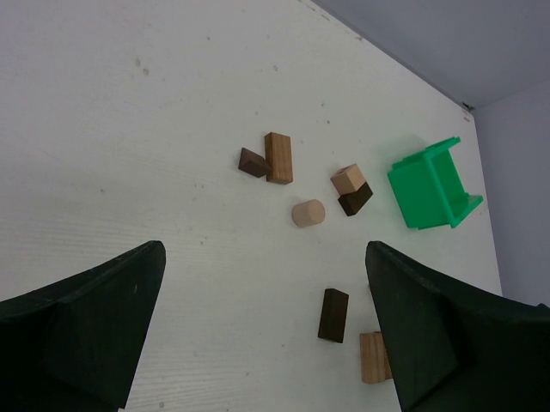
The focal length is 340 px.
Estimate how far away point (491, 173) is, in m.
0.819
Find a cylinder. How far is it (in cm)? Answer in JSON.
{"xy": [308, 214], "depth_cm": 39.1}
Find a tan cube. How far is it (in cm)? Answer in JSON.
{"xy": [348, 179], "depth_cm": 44.7}
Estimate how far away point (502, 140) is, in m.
0.816
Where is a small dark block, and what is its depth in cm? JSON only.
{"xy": [335, 302], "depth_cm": 41.0}
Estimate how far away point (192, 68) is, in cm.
36.8
